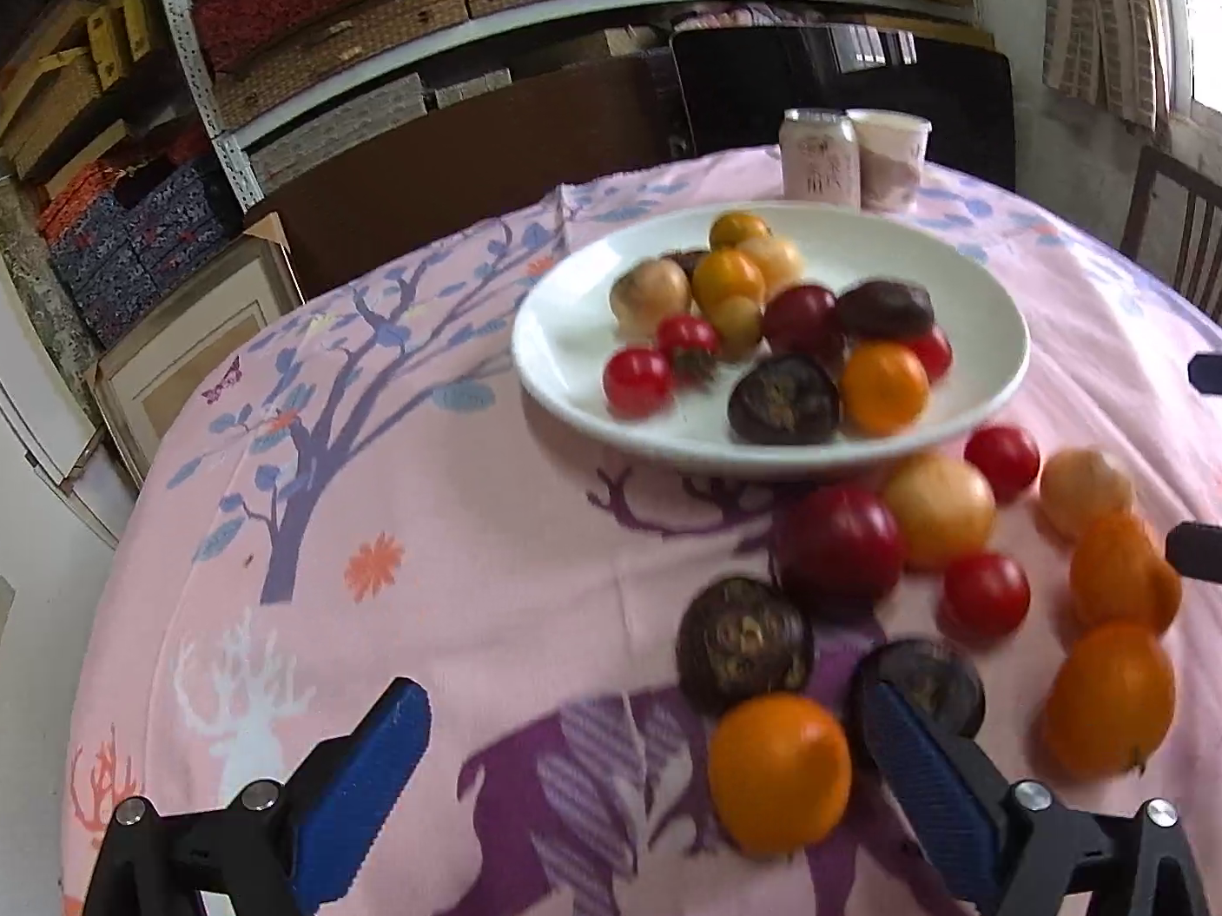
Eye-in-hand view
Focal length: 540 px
[request] Were both items moved onto the same ray from the camera without changing their distances, which would be the occluded one, the red tomato @ <637, 377> or the dark fruit @ <743, 639>?
[reply] The red tomato
[request] In pixel coordinates with the origin at the top-left and y increasing downward, which has the smaller y value: the red tomato @ <637, 377> or the orange @ <776, 753>?
[reply] The red tomato
